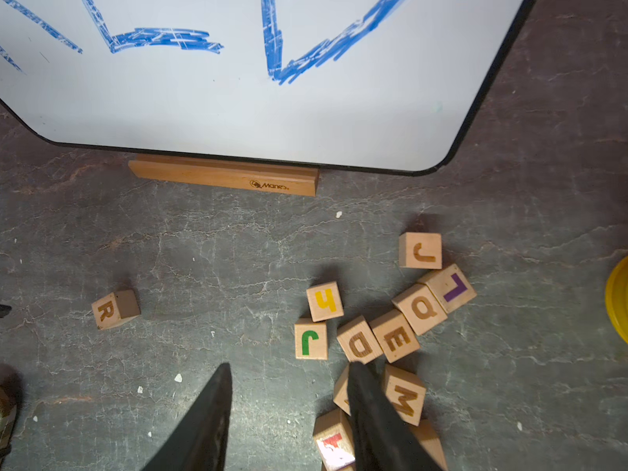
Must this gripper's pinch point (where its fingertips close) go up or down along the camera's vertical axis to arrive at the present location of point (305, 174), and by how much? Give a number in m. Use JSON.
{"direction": "up", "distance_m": 0.099}

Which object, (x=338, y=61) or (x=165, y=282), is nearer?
(x=338, y=61)

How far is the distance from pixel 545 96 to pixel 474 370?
25.5 centimetres

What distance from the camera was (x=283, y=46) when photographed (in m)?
0.161

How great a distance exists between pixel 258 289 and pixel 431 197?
199mm

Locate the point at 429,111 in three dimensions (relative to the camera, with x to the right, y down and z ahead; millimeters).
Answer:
(76, -78, 184)

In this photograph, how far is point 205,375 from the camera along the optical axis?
0.277m

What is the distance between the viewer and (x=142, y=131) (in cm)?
23.3

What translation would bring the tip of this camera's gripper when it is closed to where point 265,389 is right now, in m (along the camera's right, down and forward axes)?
(-0.042, 0.099, 0.175)

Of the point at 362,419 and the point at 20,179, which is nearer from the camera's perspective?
the point at 362,419

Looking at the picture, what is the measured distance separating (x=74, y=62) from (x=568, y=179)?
437 mm

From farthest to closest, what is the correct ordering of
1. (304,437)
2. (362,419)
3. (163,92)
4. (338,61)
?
(304,437) → (163,92) → (338,61) → (362,419)

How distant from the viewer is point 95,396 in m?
0.283

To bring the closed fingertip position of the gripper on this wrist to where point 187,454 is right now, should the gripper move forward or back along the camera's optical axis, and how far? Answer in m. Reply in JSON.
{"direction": "back", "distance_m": 0.038}

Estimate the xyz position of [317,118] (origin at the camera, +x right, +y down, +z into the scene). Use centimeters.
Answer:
(0.2, -8.2, 19.9)

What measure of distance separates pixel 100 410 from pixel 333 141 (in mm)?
370

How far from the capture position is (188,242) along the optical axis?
295mm

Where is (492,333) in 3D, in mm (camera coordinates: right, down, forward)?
(161, 83, 261)

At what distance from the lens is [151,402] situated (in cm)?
27.8

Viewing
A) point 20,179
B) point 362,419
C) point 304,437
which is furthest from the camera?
point 20,179

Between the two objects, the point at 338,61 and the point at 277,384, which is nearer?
the point at 338,61

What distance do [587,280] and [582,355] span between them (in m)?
0.060

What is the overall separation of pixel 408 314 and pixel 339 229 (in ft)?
0.323

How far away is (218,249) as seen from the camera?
11.46 inches

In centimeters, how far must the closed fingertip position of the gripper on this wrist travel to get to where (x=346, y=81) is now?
16.6

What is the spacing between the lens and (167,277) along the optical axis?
0.960 ft

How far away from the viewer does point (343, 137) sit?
0.689 feet
